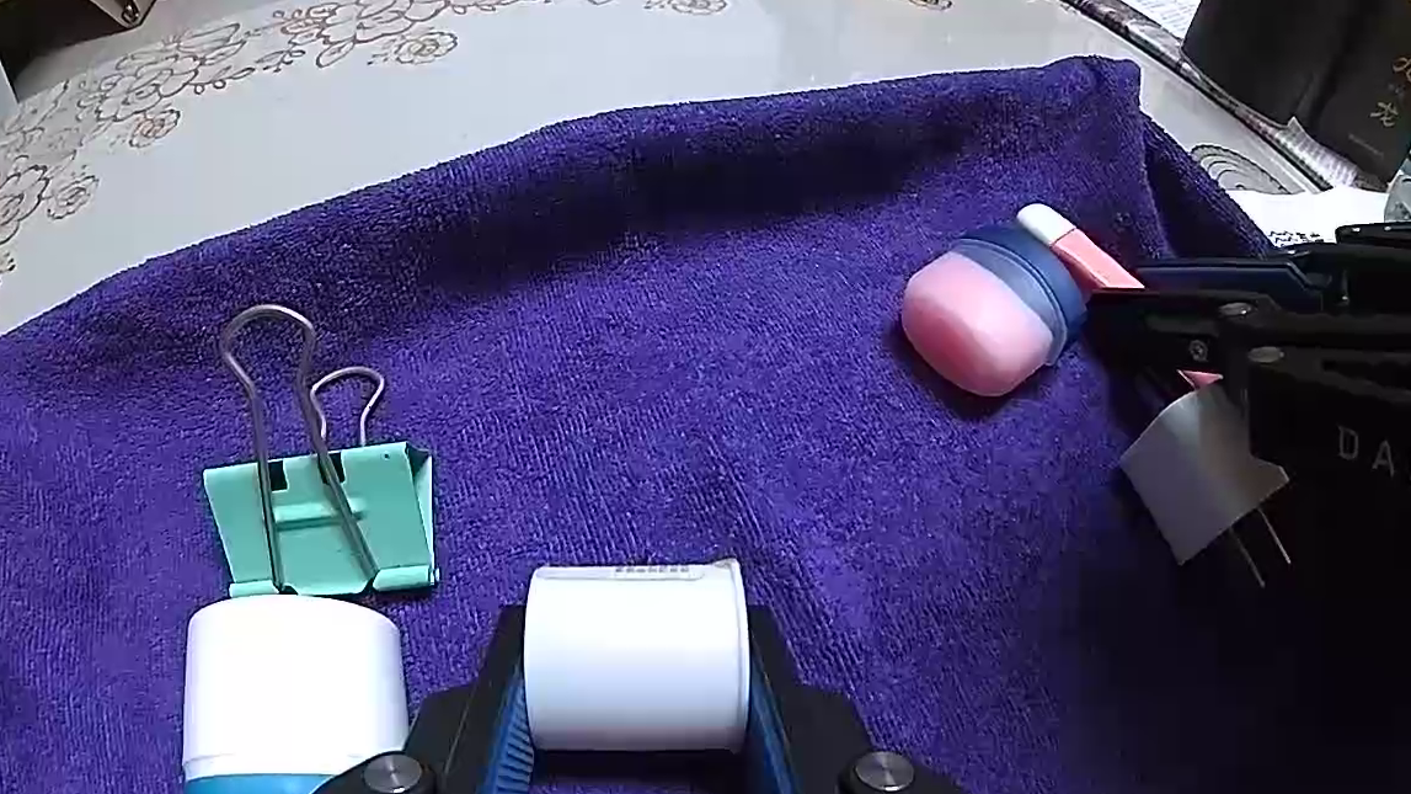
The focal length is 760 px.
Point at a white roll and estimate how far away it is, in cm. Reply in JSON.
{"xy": [635, 659], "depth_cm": 9.7}
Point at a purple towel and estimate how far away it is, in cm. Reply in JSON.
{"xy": [635, 325], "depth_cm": 16.2}
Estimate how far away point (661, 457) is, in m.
0.144
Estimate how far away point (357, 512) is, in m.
0.123
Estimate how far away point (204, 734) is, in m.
0.085
